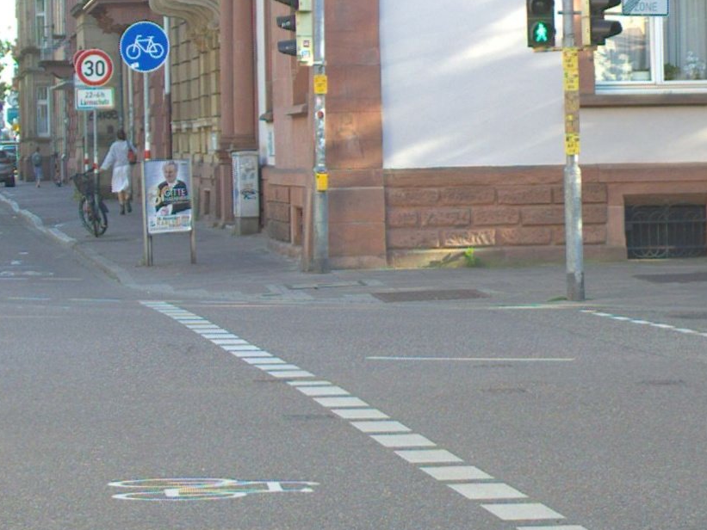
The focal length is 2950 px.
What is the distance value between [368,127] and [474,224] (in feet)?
5.33

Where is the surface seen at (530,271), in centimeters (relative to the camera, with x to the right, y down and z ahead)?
(190, 7, 3180)

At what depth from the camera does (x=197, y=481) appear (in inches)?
507

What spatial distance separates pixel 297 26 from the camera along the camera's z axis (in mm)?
38228

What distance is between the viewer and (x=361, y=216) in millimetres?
32778

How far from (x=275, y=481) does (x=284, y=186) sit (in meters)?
31.2

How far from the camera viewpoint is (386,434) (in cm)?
1486

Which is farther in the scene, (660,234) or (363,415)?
(660,234)

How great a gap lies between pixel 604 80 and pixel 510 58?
5256 millimetres

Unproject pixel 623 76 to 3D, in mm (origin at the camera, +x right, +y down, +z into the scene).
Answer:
(3083, -2152, 33719)

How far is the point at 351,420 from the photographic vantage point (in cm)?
1565

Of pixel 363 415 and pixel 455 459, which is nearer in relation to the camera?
pixel 455 459

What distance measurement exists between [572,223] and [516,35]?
7.18 ft

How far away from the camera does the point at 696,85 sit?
3369 cm

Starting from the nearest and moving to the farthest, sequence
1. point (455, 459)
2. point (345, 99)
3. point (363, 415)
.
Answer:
1. point (455, 459)
2. point (363, 415)
3. point (345, 99)

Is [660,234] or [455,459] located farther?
[660,234]

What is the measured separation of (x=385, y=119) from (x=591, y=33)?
5352 millimetres

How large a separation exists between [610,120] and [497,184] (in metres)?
1.49

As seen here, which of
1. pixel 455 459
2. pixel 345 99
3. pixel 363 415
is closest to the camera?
pixel 455 459

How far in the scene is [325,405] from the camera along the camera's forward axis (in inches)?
642

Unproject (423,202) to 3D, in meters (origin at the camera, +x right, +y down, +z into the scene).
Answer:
(0.78, -0.69, 32.96)

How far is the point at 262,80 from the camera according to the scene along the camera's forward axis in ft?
148

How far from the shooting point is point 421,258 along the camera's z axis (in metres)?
32.9
